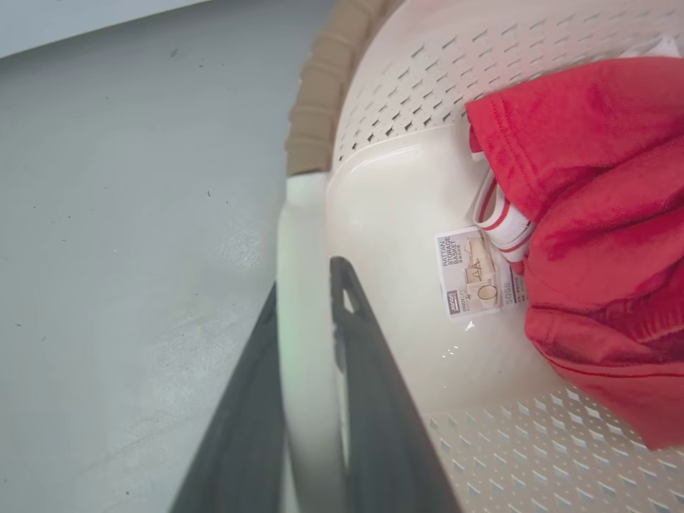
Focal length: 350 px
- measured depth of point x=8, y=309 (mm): 245
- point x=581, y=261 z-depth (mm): 221
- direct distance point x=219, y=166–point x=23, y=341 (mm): 198
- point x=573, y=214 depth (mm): 216
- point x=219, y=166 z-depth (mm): 256
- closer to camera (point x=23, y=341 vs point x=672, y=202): point x=672, y=202
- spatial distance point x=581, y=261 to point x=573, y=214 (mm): 30
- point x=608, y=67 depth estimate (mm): 195
